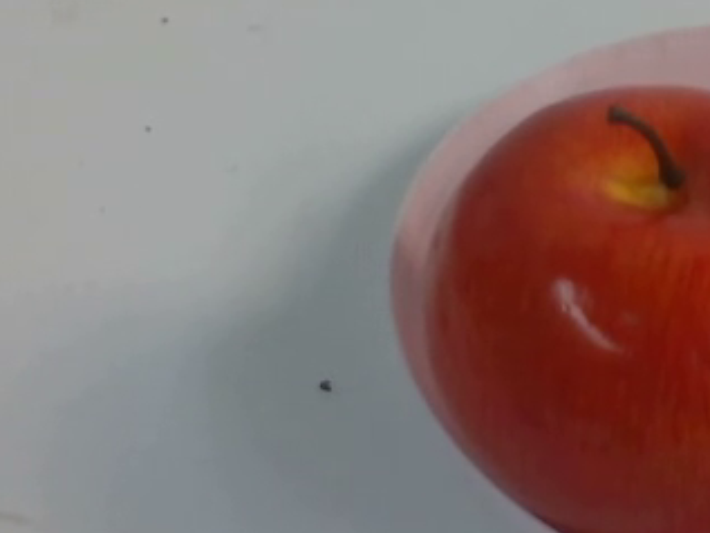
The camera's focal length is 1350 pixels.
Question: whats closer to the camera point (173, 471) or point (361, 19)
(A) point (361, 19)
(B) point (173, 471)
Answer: (B)

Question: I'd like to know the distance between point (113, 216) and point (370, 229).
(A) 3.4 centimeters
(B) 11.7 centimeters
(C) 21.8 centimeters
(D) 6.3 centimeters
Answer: (D)

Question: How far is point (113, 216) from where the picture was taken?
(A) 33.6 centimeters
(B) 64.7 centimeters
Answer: (A)

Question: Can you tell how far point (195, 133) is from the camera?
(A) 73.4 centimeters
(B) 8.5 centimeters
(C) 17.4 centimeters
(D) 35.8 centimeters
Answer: (D)

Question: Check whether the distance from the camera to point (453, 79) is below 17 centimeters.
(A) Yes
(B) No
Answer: (B)

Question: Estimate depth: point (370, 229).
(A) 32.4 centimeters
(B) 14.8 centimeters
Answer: (A)

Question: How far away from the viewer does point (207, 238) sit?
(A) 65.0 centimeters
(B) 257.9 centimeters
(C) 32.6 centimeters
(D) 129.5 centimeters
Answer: (C)

